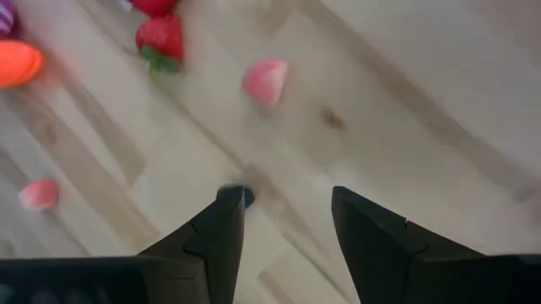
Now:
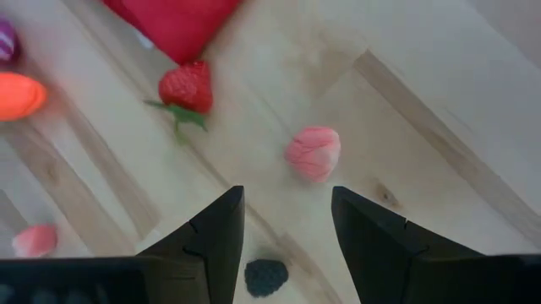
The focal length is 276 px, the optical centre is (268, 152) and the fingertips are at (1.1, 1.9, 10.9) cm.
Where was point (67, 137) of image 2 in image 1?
[63, 100]
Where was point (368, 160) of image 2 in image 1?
[315, 87]
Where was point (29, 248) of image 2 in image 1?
[32, 201]
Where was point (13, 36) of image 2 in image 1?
[12, 9]
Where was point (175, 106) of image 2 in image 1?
[147, 49]
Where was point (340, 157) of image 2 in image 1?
[291, 84]
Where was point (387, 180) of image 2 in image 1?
[334, 103]
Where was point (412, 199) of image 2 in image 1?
[356, 117]
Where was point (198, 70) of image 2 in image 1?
[168, 22]
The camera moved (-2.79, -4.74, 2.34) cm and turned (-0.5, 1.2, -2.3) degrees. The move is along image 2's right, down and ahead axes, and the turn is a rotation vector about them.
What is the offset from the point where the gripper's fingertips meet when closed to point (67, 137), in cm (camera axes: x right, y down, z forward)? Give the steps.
Match in image 1: (63, 100)
Lens distortion: small
Without the rotation = (63, 100) rotated by (0.5, -1.2, 2.3) degrees = (56, 88)
Disparity in y = 88 - 137 = -49 px
Pixels from centre = 88 - 152 = -64 px
Depth = (focal length * move down - pixels from centre * move ahead) / disparity = (276 * (-4.74) - (-64) * 2.34) / (-49) = (-1308.24 - (-149.76)) / (-49) = -1158.48 / (-49) = 23.6 cm
Right of the camera ≈ -17.4 cm
Down from the camera ≈ -1.3 cm
Offset = (right, down, depth) - fingertips = (-17.4, -1.3, 23.6) - (1.1, 1.9, 10.9) = (-18.5, -3.2, 12.7) cm
Would the fingertips close on that exact spot? no
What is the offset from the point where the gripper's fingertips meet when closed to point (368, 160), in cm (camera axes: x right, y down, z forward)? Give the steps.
Match in image 1: (315, 87)
Lens distortion: small
Without the rotation = (315, 87) rotated by (0.5, -1.2, 2.3) degrees = (312, 87)
Disparity in y = 87 - 160 = -73 px
Pixels from centre = 87 - 152 = -65 px
Depth = (focal length * move down - pixels from centre * move ahead) / disparity = (276 * (-4.74) - (-65) * 2.34) / (-73) = (-1308.24 - (-152.1)) / (-73) = -1156.14 / (-73) = 15.8 cm
Right of the camera = (x - centre x) * depth / focal length = (368 - 268) * 15.8 / 276 = 5.7 cm
Down from the camera = (y - centre y) * depth / focal length = (160 - 152) * 15.8 / 276 = 0.5 cm
Offset = (right, down, depth) - fingertips = (5.7, 0.5, 15.8) - (1.1, 1.9, 10.9) = (4.6, -1.4, 4.9) cm
Would the fingertips close on that exact spot? no
